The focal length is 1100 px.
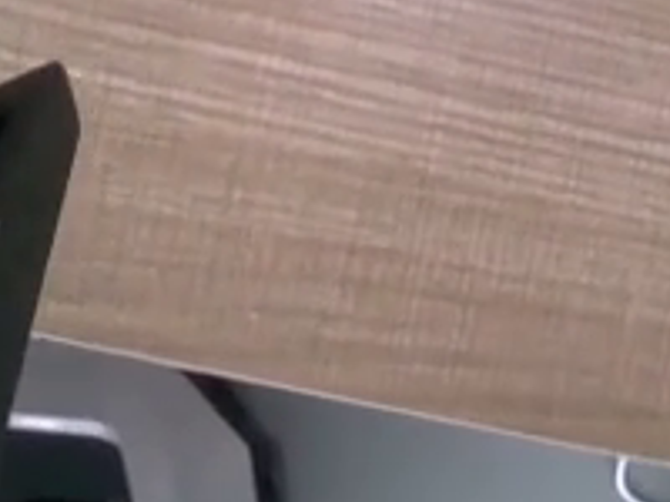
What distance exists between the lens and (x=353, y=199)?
0.905 feet

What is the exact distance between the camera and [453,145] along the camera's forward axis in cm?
27.5

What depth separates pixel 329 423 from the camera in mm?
1043

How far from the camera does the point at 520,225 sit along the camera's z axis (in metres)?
0.28

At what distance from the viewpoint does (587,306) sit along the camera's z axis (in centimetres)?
27.8

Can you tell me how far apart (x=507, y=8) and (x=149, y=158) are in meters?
0.10

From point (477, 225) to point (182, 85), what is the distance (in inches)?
3.21

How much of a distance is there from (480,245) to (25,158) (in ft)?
0.59

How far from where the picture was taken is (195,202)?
27.6 centimetres

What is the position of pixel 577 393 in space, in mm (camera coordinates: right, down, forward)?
(62, 36, 280)

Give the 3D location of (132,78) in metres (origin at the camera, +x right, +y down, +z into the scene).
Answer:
(-0.049, -0.043, 0.273)

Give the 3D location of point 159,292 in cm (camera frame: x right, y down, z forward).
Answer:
(-4.3, 1.0, 27.8)

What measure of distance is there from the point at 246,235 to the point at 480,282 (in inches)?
2.36

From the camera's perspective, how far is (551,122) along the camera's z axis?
0.901 ft

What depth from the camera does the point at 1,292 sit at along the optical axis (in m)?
0.11

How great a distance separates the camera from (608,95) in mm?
274
